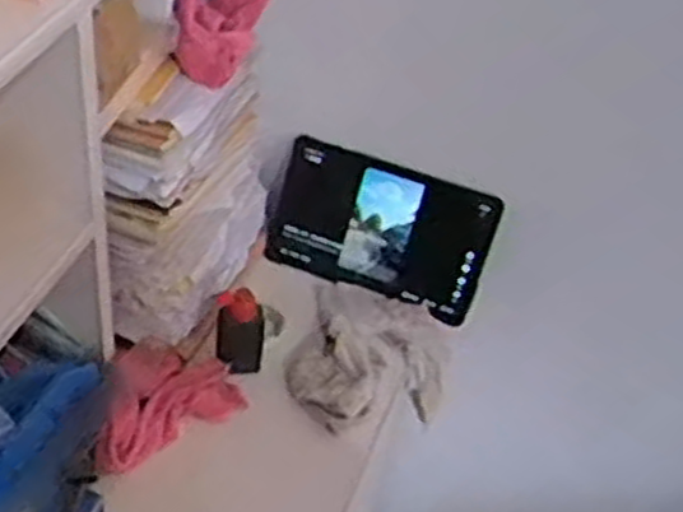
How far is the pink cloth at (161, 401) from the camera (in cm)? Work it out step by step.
Edges: (94, 465), (239, 387)
Actual span ≈ 16.8 cm
Span in the image = √((239 − 94)² + (465 − 387)²) = 165 px
Focal length ≈ 960 px
Distance = focal length × actual span / span in the image = 960 × 16.8 / 165 = 97.7 cm
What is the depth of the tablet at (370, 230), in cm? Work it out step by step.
Edges: (278, 196), (484, 265)
Actual span ≈ 25.5 cm
Span in the image = √((484 − 278)² + (265 − 196)²) = 217 px
Distance = focal length × actual span / span in the image = 960 × 25.5 / 217 = 112.8 cm
